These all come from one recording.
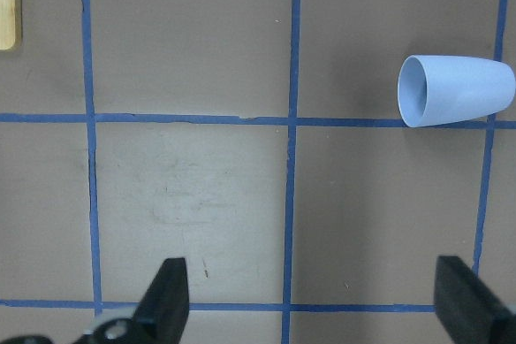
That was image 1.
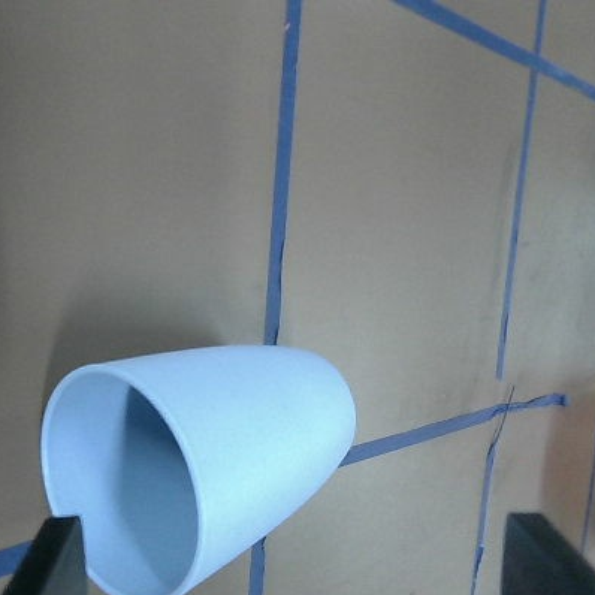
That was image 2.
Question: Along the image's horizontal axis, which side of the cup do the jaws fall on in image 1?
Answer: Left

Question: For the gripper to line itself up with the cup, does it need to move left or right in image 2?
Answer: Left

